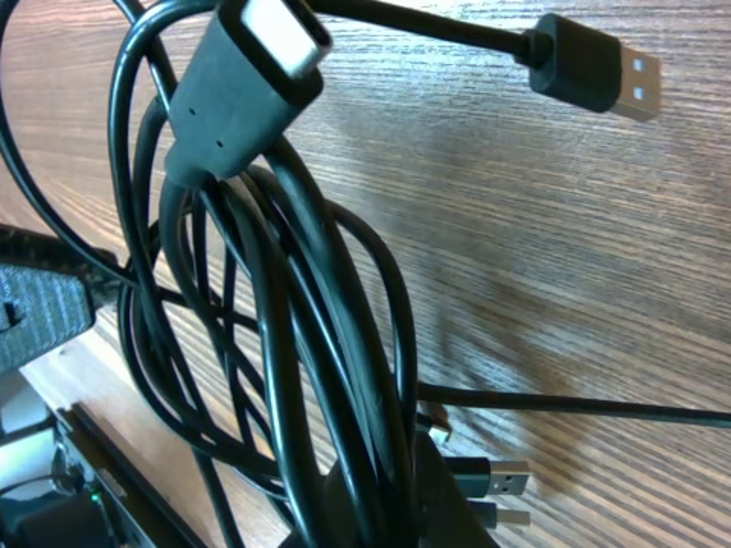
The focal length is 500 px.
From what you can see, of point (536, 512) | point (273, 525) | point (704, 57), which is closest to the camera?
point (704, 57)

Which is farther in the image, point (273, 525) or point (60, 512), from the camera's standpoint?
point (60, 512)

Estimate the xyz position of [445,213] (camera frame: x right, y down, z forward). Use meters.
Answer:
(0.028, -0.021, 0.173)

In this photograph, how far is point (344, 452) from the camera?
7.1 centimetres

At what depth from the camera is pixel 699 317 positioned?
124mm

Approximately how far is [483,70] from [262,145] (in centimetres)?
10.3

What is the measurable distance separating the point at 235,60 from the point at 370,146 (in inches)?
4.89

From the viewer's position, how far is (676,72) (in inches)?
4.64

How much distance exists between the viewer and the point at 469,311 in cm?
17.3

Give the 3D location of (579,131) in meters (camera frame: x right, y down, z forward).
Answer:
(0.061, -0.041, 0.137)

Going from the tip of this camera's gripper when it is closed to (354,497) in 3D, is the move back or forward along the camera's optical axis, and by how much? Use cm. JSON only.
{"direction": "back", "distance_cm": 2.7}

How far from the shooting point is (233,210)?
86mm

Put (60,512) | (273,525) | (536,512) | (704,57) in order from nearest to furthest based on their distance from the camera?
(704,57), (536,512), (273,525), (60,512)

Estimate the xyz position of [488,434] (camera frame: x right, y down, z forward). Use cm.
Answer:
(4.5, 5.8, 17.7)

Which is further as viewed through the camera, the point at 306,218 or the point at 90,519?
the point at 90,519

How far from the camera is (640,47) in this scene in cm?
12.2

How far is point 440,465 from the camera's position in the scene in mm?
76

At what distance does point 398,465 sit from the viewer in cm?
7.1

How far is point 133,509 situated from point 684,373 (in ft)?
1.362

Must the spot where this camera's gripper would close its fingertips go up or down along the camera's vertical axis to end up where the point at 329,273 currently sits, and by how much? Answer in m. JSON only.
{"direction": "up", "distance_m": 0.035}

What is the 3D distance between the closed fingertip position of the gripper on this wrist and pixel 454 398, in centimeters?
7.6

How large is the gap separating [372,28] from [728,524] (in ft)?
0.633

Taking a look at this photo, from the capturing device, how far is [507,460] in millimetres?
173

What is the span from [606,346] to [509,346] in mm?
32

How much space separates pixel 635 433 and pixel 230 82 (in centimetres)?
14.2

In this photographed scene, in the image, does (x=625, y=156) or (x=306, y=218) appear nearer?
(x=306, y=218)

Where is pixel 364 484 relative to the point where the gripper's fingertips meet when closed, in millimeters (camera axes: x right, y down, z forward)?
(-5, -5, -25)
